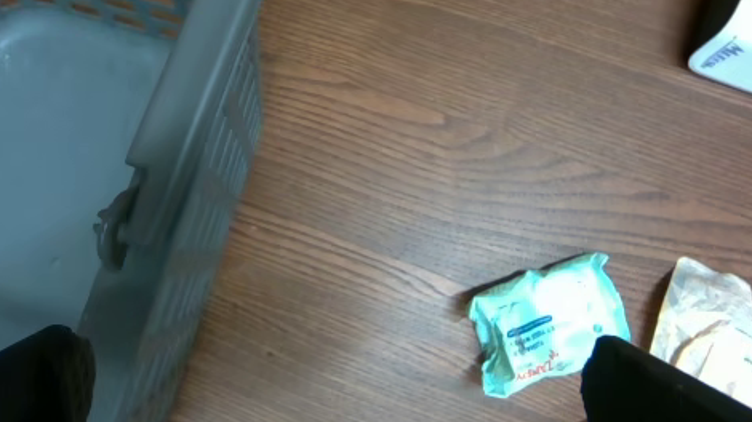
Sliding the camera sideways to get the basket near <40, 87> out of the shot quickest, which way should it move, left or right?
right
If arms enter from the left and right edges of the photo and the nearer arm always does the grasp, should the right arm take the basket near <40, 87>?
no
